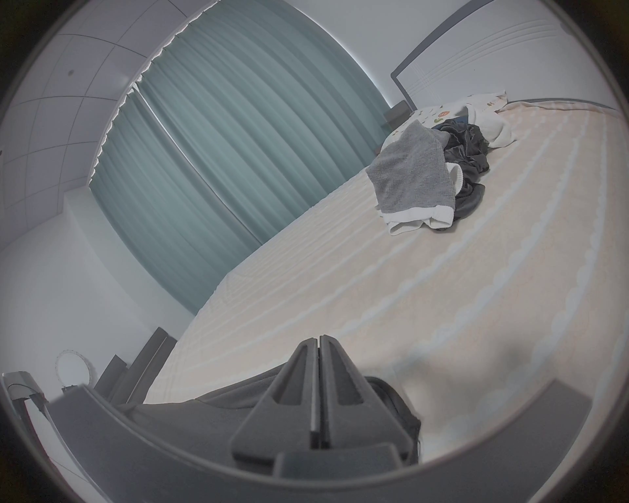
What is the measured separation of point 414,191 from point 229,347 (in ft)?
1.738

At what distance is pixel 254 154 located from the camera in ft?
4.134

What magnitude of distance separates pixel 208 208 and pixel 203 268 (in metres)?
0.741

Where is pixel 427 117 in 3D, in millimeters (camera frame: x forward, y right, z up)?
(646, 602, 715)

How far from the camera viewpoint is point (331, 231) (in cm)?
52.9

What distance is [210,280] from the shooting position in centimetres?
183.0

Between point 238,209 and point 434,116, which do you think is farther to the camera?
point 238,209

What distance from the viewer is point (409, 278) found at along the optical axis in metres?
0.204

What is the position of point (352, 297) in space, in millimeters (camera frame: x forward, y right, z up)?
(249, 58, -69)

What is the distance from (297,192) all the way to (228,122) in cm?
88.3

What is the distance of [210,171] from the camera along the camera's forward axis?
1.296m

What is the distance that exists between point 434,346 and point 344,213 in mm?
513

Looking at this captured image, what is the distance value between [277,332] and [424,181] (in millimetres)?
371

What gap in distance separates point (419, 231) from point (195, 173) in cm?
178.8

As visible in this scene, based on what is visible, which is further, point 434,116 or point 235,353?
point 434,116

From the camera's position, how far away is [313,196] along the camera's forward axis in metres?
1.439

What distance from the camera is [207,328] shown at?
1.991 ft

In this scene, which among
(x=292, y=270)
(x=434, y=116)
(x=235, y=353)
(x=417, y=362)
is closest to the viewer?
(x=417, y=362)

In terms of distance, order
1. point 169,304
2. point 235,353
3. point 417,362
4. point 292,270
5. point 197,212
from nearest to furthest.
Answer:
point 417,362 < point 235,353 < point 292,270 < point 197,212 < point 169,304

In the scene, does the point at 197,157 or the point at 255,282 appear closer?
the point at 255,282

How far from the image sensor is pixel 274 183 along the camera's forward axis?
137.3 centimetres

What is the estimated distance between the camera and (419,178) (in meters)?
0.252

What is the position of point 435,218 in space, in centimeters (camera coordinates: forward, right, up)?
(21.1, 17.4, 4.8)
